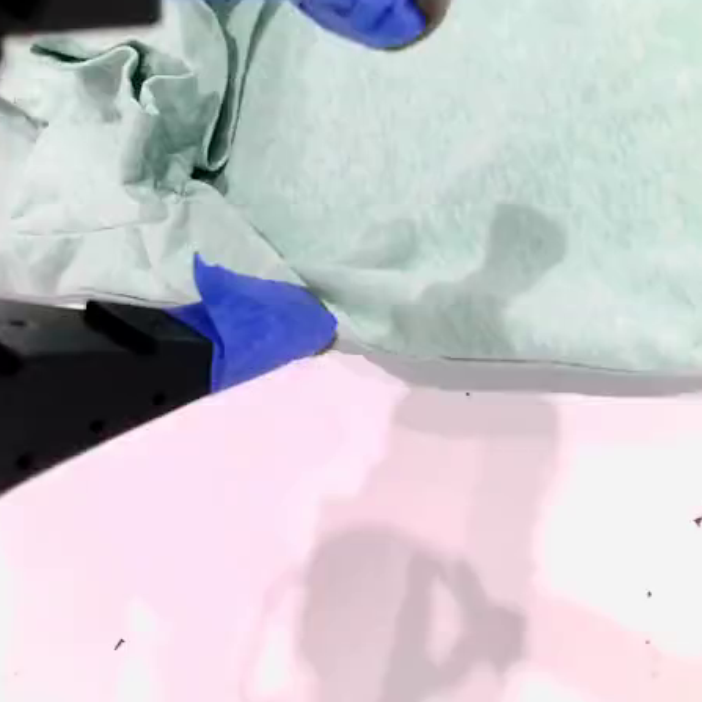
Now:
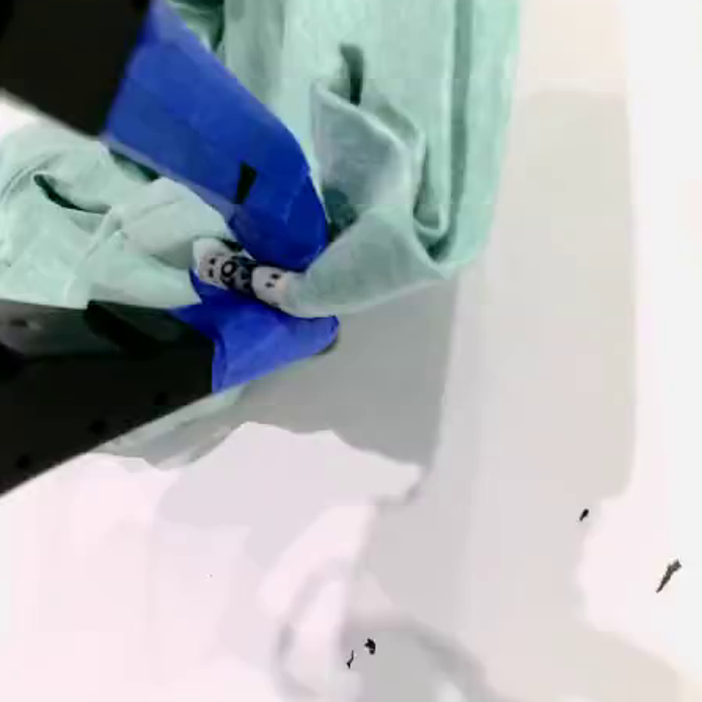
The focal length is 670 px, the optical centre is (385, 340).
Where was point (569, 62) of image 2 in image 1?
out of view
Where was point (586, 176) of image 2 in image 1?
out of view
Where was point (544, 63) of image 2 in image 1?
out of view
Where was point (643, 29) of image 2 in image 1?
out of view
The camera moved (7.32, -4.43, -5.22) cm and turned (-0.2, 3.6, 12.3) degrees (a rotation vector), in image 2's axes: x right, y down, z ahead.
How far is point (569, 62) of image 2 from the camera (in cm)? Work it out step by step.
In image 1: out of view, so can't triangulate
Depth by eye ≈ 17.4 cm
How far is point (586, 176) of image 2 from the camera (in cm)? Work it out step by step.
In image 1: out of view, so can't triangulate
Depth by eye ≈ 16.9 cm
